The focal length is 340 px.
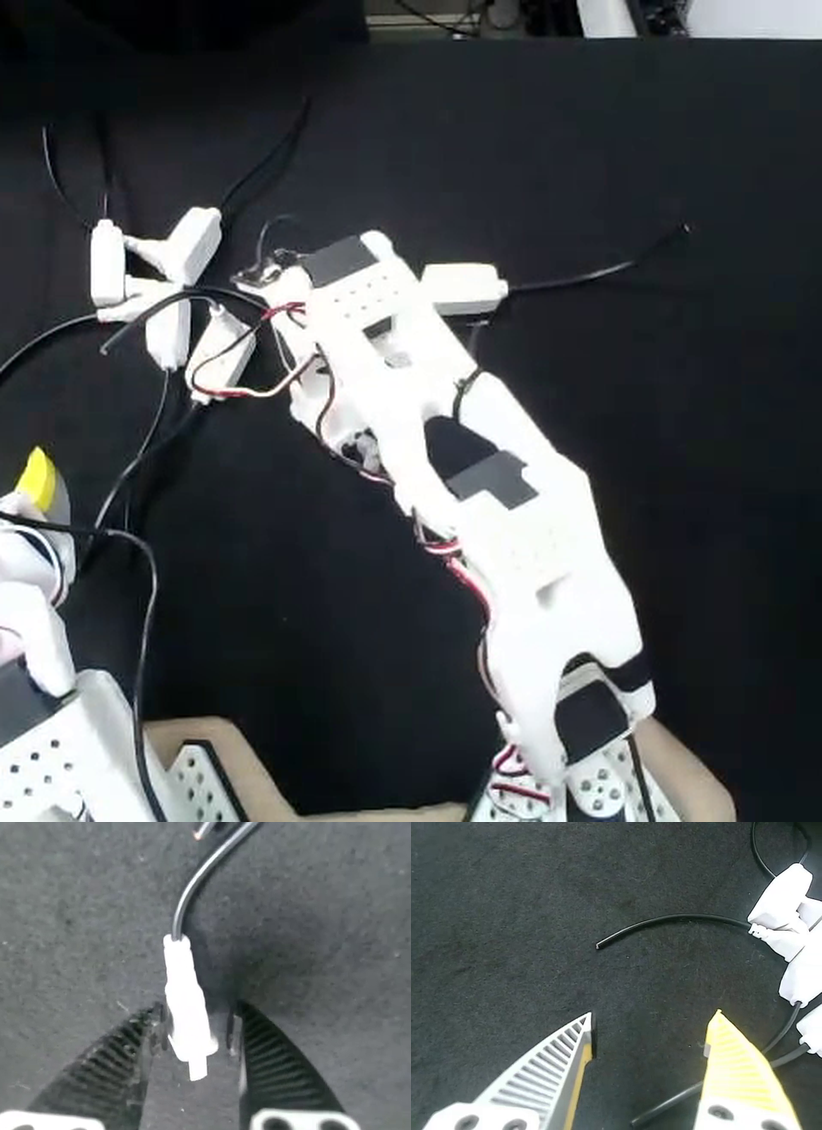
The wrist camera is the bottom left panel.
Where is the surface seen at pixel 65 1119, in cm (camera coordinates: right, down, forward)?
(-3.1, 3.2, 7.7)

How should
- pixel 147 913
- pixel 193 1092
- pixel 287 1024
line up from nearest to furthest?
1. pixel 147 913
2. pixel 287 1024
3. pixel 193 1092

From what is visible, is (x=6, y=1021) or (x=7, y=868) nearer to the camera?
(x=7, y=868)

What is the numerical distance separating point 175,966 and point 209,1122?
11.1 cm

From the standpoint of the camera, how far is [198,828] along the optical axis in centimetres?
8.7

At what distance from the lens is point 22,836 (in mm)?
90

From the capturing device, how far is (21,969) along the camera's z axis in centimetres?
12.3

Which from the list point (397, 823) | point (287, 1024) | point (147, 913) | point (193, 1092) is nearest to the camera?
point (397, 823)

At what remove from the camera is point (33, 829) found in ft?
0.29

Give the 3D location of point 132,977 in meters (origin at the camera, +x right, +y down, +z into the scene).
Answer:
(-0.026, 0.001, 0.122)

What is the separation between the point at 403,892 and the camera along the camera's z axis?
0.313 ft

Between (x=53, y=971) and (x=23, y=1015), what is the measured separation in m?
0.03

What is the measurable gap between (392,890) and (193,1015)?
6.9 centimetres

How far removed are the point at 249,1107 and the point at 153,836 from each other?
72 millimetres

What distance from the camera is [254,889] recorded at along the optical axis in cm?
9.7

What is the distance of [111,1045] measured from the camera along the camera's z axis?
0.343 ft

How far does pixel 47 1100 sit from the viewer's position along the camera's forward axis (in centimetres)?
8.4

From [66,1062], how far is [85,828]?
0.11m

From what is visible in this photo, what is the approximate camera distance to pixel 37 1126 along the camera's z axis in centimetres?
7.5

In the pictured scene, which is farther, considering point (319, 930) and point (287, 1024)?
point (287, 1024)

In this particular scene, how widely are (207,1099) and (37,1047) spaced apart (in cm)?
8.3

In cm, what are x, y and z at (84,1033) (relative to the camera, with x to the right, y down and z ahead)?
(-5.1, 2.4, 14.4)
